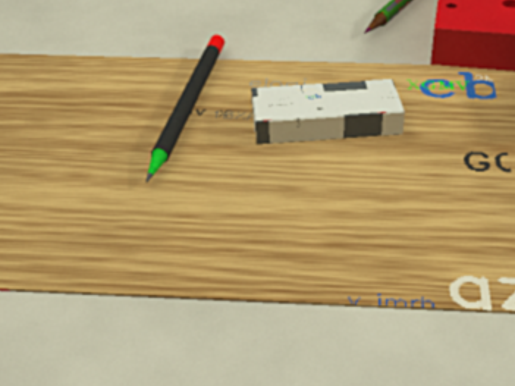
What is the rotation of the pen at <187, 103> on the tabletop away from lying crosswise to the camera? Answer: 78°
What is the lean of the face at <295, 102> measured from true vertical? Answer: 90°
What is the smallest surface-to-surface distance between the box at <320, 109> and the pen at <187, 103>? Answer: 32 millimeters
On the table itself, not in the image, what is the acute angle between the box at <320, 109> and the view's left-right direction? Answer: 4°
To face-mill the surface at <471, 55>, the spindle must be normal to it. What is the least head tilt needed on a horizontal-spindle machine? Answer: 0°
